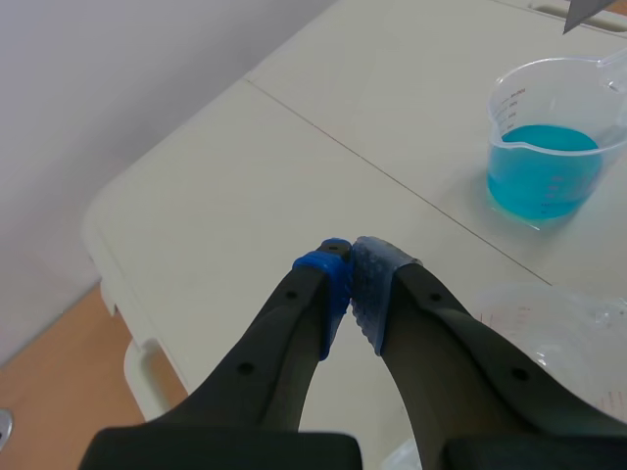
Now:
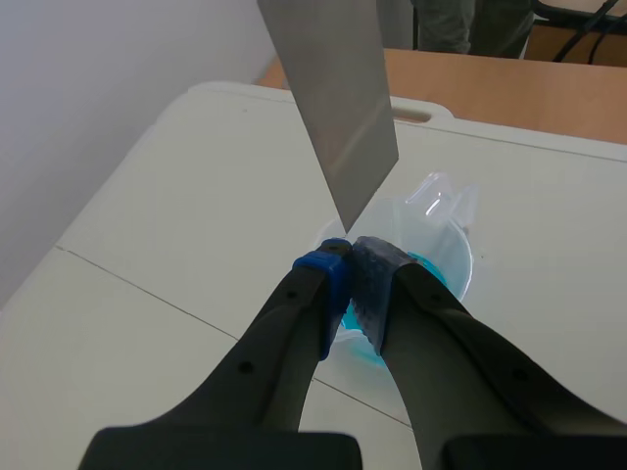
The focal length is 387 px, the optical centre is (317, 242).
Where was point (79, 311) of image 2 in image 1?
[251, 127]
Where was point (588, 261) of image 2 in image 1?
out of view
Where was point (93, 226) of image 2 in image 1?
[273, 67]
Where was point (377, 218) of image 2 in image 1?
[556, 80]
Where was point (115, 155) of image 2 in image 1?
[289, 27]
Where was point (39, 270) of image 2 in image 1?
[223, 92]
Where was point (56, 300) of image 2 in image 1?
[233, 115]
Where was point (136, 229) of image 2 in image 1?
[310, 76]
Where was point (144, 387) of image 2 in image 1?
[294, 189]
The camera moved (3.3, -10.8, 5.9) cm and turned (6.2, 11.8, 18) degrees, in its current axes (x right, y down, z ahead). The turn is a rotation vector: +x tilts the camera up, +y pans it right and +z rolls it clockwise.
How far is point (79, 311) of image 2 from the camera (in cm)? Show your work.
In image 1: (251, 127)
Lens distortion: small
Corrected for the turn = (251, 127) rotated by (-6.2, -11.8, -18) degrees = (141, 204)
Disparity in y = 204 − 311 = -107 px
Pixels from centre = 204 − 242 = -38 px
Depth = (focal length × move down − pixels from centre × move ahead) / disparity = (387 × (-10.8) − (-38) × 5.9) / (-107) = (-4179.6 − (-224.2)) / (-107) = -3955.4 / (-107) = 37.0 cm
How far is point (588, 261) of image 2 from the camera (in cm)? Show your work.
In image 1: out of view, so can't triangulate
Depth ≈ 27.3 cm
